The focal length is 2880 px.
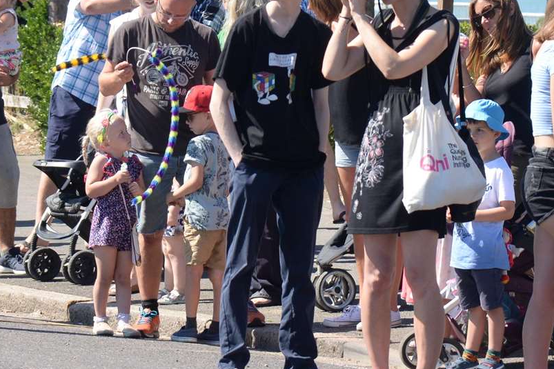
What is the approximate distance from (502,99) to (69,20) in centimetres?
467

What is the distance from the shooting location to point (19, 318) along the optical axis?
18351mm

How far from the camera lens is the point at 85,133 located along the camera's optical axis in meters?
19.7

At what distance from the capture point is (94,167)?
53.7 ft

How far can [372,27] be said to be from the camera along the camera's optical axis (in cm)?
1229

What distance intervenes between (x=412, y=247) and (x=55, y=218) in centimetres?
728

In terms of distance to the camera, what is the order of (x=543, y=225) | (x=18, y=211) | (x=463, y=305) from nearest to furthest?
(x=543, y=225) < (x=463, y=305) < (x=18, y=211)

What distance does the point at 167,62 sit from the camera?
16.2 m

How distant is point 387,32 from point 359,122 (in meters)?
3.48

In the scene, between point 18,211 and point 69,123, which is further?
point 18,211

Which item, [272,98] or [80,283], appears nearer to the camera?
[272,98]

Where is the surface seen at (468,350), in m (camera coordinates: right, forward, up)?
(0.98, 14.77, -0.85)

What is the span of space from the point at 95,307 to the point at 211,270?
829mm

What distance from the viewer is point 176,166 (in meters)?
16.5

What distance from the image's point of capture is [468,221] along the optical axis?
12.3 meters

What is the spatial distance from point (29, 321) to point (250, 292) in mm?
1401

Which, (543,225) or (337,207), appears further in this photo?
(337,207)

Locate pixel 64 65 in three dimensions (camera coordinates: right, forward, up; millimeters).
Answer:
(-1426, 19299, 796)

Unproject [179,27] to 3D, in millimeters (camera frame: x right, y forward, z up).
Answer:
(-549, 16234, 884)

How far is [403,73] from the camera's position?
473 inches

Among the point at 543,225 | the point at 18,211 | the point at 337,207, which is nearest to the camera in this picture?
the point at 543,225

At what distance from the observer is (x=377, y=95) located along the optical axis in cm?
1253

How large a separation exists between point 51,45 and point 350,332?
15.4m
